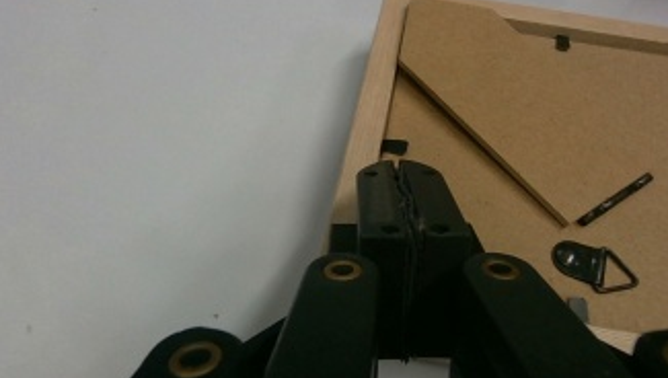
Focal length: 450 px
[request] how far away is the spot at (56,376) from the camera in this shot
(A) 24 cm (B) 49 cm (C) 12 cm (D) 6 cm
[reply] (C)
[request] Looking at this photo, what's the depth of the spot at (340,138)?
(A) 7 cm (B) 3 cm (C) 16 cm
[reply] (C)
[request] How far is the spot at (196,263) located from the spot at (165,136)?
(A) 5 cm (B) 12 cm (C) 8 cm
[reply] (A)
